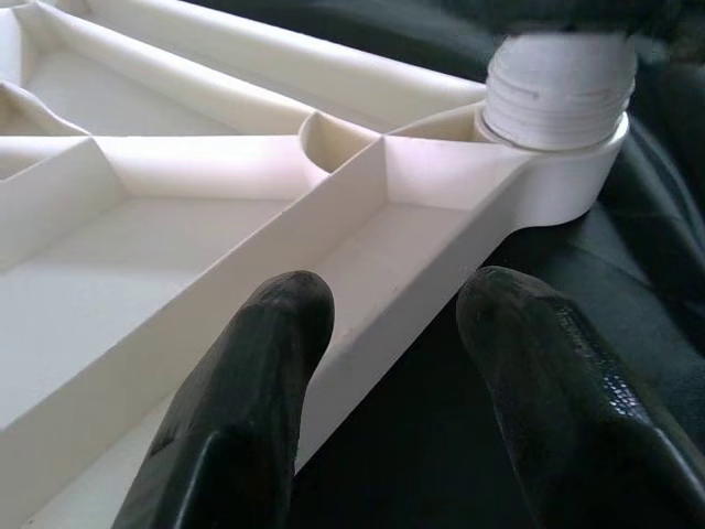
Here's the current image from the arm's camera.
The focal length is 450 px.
[request] how much further is the point at <503, 277> than the point at <179, 400> from the cam
[reply] by 2.7 centimetres
[request] The point at <280, 363> is how far from the camera?
[reply] I'd say 6.5 centimetres.
[request] What is the depth value of the point at <241, 368>?
[reply] Its depth is about 6.0 centimetres.
[request] What's the distance from my viewpoint to the point at <599, 360>?
[reply] 6.0 centimetres.
[request] what is distance of the point at <596, 362> to the camera
[reply] Roughly 6.0 centimetres from the viewpoint.
[request] Please determine how far apart the point at <596, 362> and the point at <280, 363> are.
[reply] My estimate is 4.3 centimetres.
[request] How far does the point at <503, 277> sit from the point at <258, 315>?
[reply] About 4.7 centimetres, straight-line.
[request] how far the point at <241, 368> from the point at <179, 400>
[reply] I'd say 0.9 centimetres.
